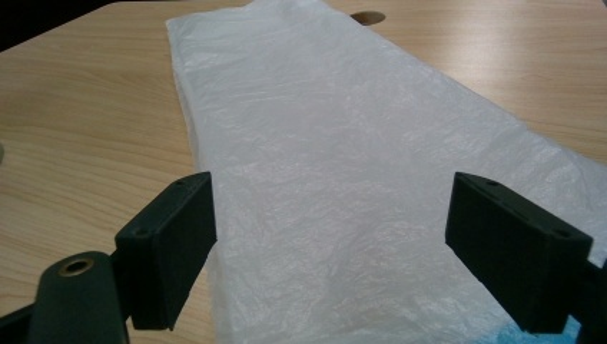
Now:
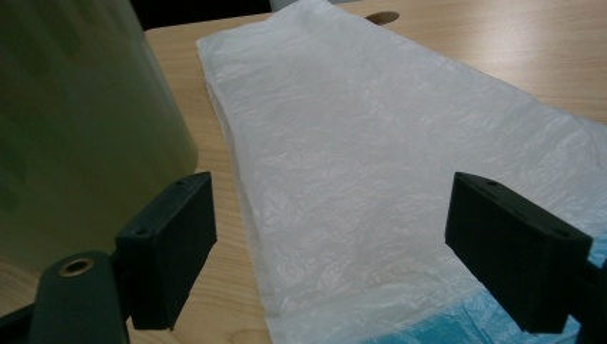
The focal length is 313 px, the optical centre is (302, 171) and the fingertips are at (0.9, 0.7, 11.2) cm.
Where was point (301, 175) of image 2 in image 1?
[271, 190]
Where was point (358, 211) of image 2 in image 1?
[332, 237]
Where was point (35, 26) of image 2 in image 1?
out of view
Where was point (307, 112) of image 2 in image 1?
[282, 116]
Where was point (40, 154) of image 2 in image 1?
out of view
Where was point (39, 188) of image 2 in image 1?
out of view
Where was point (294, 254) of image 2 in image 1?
[257, 285]
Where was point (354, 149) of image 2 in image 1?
[331, 164]
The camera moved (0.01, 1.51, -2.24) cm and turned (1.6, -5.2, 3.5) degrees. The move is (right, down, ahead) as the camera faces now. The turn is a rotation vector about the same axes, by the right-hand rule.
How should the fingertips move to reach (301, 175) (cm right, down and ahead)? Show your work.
Match in image 1: (271, 190)
Lens distortion: small
Without the rotation = (271, 190) rotated by (-1.6, 5.2, -3.5) degrees = (301, 200)
Parallax in y = 200 - 175 = 25 px
Pixels from centre = 200 - 171 = 29 px
Depth = (focal length × move down - pixels from centre × move ahead) / parallax = (313 × 1.51 - 29 × (-2.24)) / 25 = (472.63 - (-64.96)) / 25 = 537.59 / 25 = 21.5 cm
Right of the camera = (x - centre x) × depth / focal length = (301 - 302) × 21.5 / 313 = -0.1 cm
Down from the camera = (y - centre y) × depth / focal length = (175 - 171) × 21.5 / 313 = 0.3 cm
Offset = (right, down, depth) - fingertips = (-0.1, 0.3, 21.5) - (0.9, 0.7, 11.2) = (-1.0, -0.4, 10.3) cm
Between the fingers? no
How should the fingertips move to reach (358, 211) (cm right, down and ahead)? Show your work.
Match in image 1: (332, 237)
Lens distortion: small
Without the rotation = (332, 237) rotated by (-1.6, 5.2, -3.5) degrees = (366, 244)
Parallax in y = 244 - 211 = 33 px
Pixels from centre = 244 - 171 = 73 px
Depth = (focal length × move down - pixels from centre × move ahead) / parallax = (313 × 1.51 - 73 × (-2.24)) / 33 = (472.63 - (-163.52)) / 33 = 636.15 / 33 = 19.3 cm
Right of the camera = (x - centre x) × depth / focal length = (358 - 302) × 19.3 / 313 = 3.5 cm
Down from the camera = (y - centre y) × depth / focal length = (211 - 171) × 19.3 / 313 = 2.5 cm
Offset = (right, down, depth) - fingertips = (3.5, 2.5, 19.3) - (0.9, 0.7, 11.2) = (2.6, 1.8, 8.1) cm
Between the fingers? no
